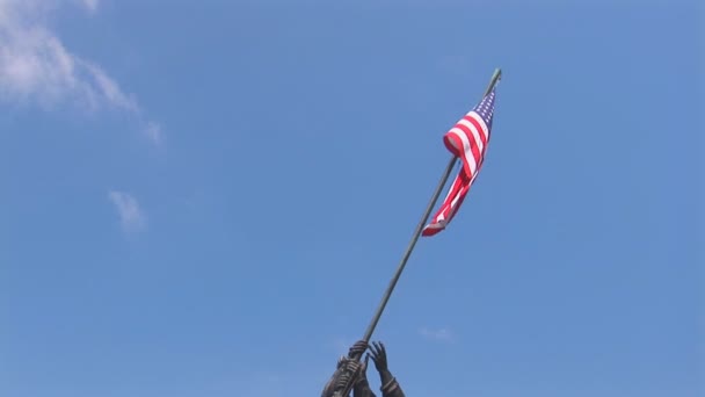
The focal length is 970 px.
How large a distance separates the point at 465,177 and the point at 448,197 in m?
0.47

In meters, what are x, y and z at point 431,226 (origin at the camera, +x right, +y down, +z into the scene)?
(1.33, 0.48, 16.23)

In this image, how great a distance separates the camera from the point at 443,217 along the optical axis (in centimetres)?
1639

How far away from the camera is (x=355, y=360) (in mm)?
15297

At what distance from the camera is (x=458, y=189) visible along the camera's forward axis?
16.7 m

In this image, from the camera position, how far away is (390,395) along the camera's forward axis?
612 inches

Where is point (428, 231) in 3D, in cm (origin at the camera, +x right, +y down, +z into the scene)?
(128, 56, 1625)

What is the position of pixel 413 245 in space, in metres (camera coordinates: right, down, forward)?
(1.01, 0.78, 16.03)

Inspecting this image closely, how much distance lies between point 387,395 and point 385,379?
0.26 metres

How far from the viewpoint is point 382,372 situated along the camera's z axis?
51.4 feet

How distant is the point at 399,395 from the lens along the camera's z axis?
1561 cm

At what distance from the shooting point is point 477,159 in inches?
669

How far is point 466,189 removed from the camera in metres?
16.7

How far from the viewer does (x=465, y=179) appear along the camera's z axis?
1672 centimetres

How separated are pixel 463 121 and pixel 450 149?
2.81 feet

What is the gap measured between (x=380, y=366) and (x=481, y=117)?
4948mm
